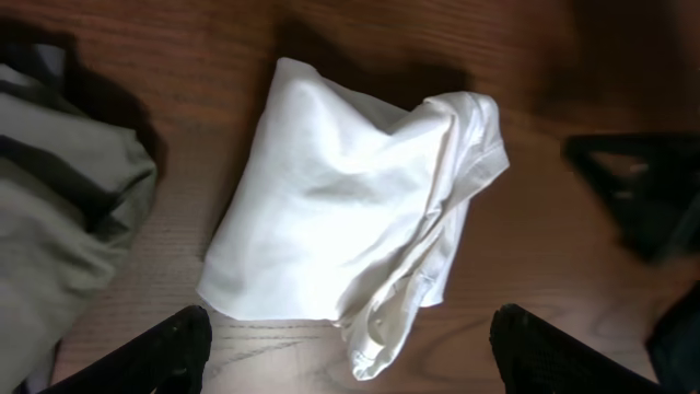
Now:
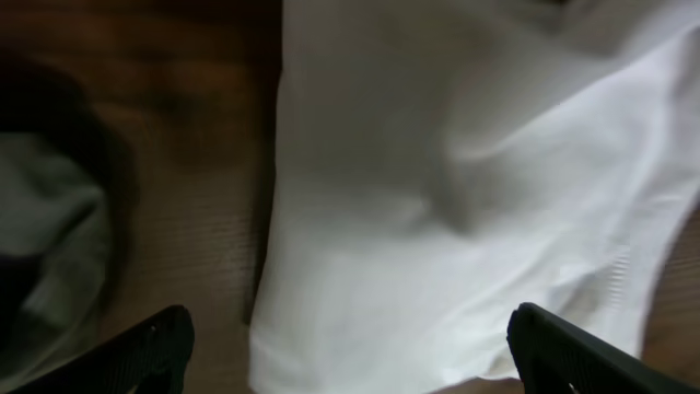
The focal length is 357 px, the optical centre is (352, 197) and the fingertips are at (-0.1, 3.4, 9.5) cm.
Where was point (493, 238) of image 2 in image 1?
[358, 217]
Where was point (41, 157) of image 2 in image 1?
[133, 142]
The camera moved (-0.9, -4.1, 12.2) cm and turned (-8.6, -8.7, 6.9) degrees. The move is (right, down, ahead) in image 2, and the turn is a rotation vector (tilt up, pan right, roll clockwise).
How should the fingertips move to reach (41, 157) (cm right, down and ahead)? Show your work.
Same point in image 1: (133, 142)
Lens distortion: small
With the camera's turn undone = (133, 142) rotated by (8.6, 8.7, -6.9) degrees = (189, 115)
Shift in x = 189 - 41 = 148 px
Pixels from centre = 189 - 352 = -163 px
Depth = (focal length · move right - pixels from centre · move ahead) / shift = (357 · (-0.9) - (-163) · 12.2) / 148 = (-321.3 - (-1988.6)) / 148 = 1667.3 / 148 = 11.3 cm
Right of the camera ≈ -10.0 cm
Down from the camera ≈ -1.3 cm
Offset = (right, down, depth) - fingertips = (-10.0, -1.3, 11.3) - (-0.1, 3.4, 9.5) = (-9.9, -4.7, 1.8) cm
Between the fingers? no
